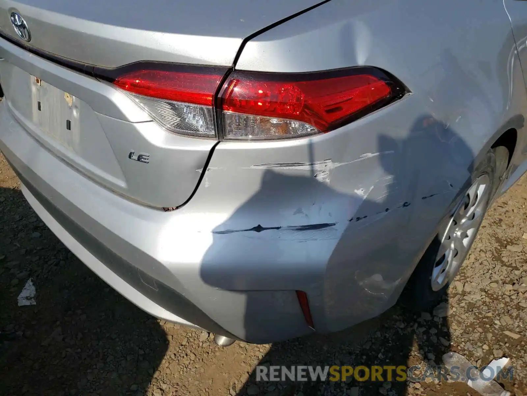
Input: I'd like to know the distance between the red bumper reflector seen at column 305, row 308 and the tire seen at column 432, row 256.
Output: 0.54 metres
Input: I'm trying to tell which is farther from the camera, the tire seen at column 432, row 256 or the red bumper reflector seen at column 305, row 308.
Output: the tire
